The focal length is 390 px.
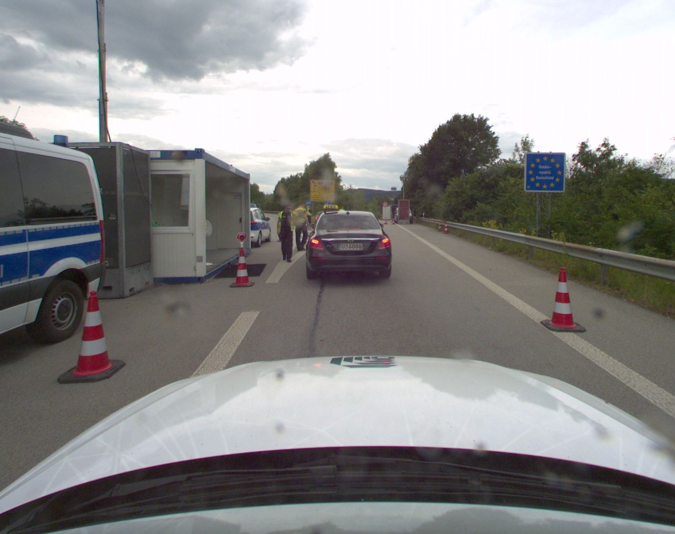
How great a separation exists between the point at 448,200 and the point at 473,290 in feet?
69.2

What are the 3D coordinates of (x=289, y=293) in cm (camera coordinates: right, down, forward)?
(-85, 45, 735)

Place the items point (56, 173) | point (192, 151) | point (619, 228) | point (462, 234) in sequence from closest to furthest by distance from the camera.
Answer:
1. point (56, 173)
2. point (192, 151)
3. point (619, 228)
4. point (462, 234)

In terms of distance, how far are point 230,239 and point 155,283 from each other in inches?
239

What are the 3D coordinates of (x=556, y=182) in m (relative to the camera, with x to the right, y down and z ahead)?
(8.35, -3.16, 14.32)

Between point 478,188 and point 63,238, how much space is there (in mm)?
24454

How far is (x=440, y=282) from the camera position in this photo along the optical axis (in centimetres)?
814

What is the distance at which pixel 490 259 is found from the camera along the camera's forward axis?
1167cm

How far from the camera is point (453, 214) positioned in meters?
26.7

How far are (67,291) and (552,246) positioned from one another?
10.1 meters

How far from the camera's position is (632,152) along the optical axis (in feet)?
53.0

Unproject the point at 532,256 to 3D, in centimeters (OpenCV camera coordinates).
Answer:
(589, -33, 1165)

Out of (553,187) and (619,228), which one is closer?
(619,228)

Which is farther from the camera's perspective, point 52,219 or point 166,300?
point 166,300

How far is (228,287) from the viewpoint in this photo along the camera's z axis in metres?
7.90

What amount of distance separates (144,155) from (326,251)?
4129 mm

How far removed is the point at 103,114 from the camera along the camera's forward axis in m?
7.24

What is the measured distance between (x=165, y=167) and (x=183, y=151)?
1.63 feet

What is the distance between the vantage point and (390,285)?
25.6 feet

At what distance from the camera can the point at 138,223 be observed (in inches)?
302

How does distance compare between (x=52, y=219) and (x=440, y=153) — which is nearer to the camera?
(x=52, y=219)

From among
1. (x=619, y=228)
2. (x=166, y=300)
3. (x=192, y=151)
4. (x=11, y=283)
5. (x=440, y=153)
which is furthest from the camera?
(x=440, y=153)

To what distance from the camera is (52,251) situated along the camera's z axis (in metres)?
4.62
